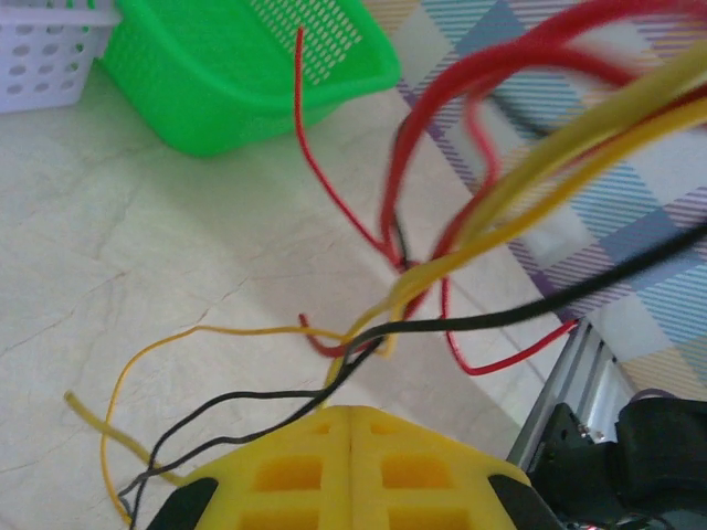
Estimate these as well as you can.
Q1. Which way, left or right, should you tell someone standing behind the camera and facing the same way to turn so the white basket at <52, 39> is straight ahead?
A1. left

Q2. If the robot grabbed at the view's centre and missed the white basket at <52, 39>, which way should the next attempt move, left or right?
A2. left

